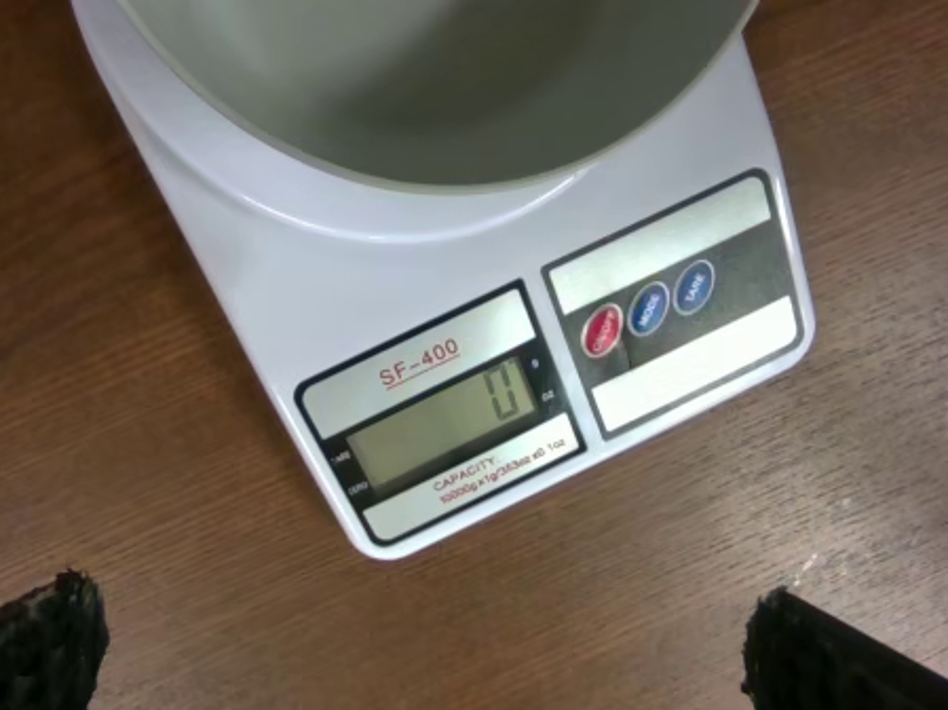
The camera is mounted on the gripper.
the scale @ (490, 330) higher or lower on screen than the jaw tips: higher
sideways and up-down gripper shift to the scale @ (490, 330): right 0.6 in, up 0.1 in
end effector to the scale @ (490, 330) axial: 4.1 in
